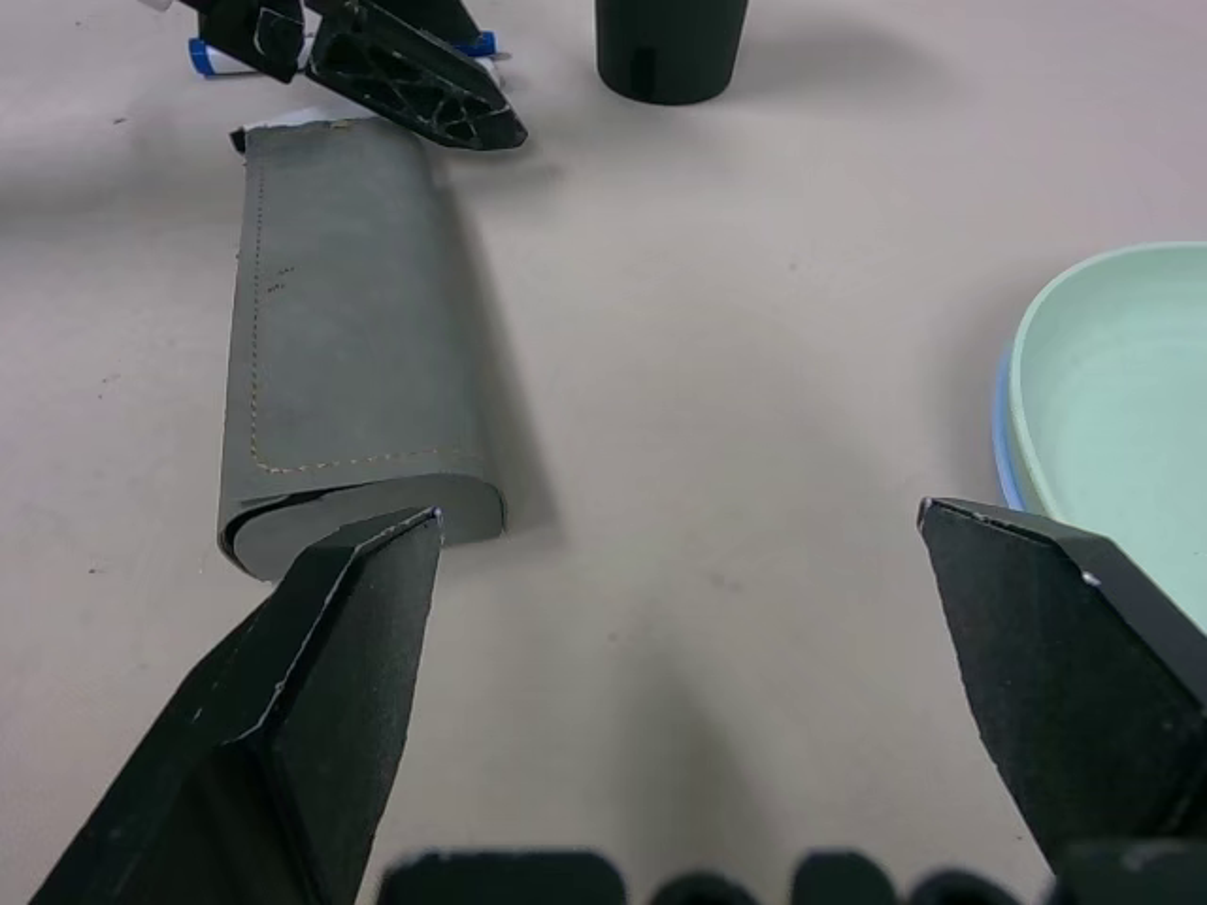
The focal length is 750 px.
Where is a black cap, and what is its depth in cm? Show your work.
Pixel: (664, 51)
Edge pixels: (598, 51), (736, 51)
Span in the image = 736 - 598 = 138 px
Real span ≈ 5.3 cm
Distance from the camera = focal length * real span / span in the image = 750 * 5.3 / 138 = 28.8 cm
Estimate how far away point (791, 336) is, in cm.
21.0
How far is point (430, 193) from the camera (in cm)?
22.7
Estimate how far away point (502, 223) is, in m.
0.240
